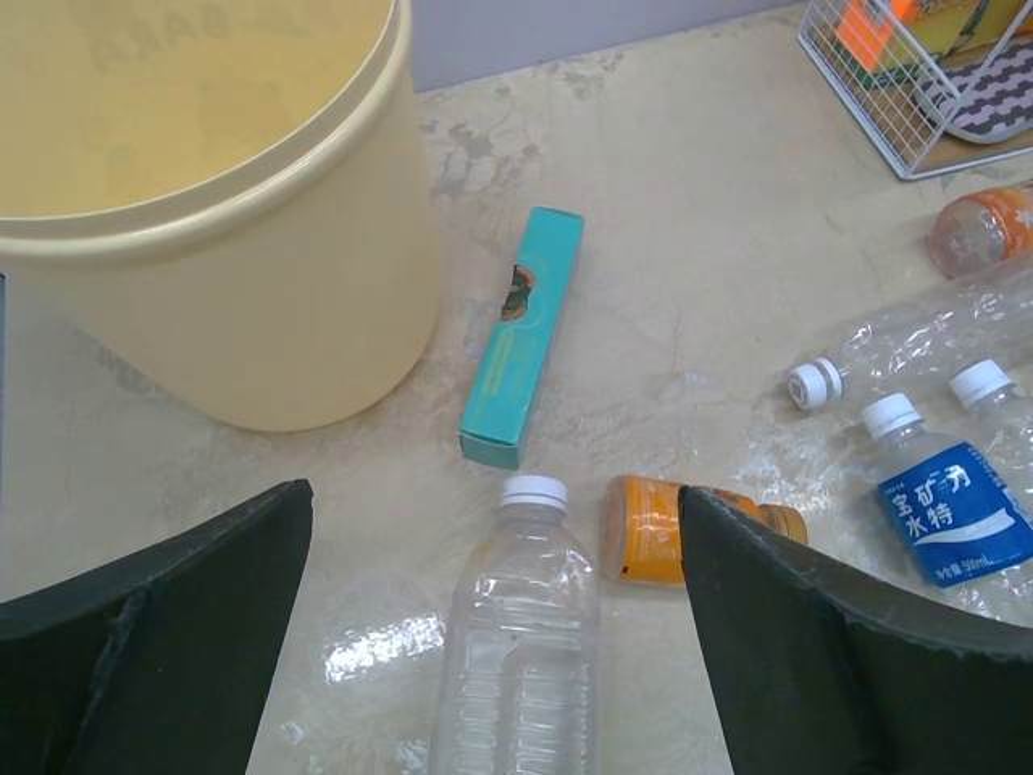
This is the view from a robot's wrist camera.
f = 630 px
Q1. In terms of width, is the teal box seen at (493, 428) larger than 0.9 in?
A1. Yes

Q2. To reach the pale yellow bin seen at (217, 197), which way would the orange bottle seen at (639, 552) need to slide across the image, right or left?
A2. Left

Q3. Which way across the photo must the pale yellow bin seen at (217, 197) be dragged so that it reaches the teal box seen at (493, 428)? Answer right or left.
A3. Right

Q4. Image question: is the teal box seen at (493, 428) up or down from the pale yellow bin seen at (217, 197)?
A4. Down

Q5. When the orange bottle is moved to the teal box seen at (493, 428), is the motion up or down in the image?
A5. Up

Q6. Does the orange bottle have to move farther from or closer to the camera to get to the pale yellow bin seen at (217, 197)?
A6. Closer

Q7. Does the teal box seen at (493, 428) lie farther from the camera than the pale yellow bin seen at (217, 197), or closer to it?
A7. Farther

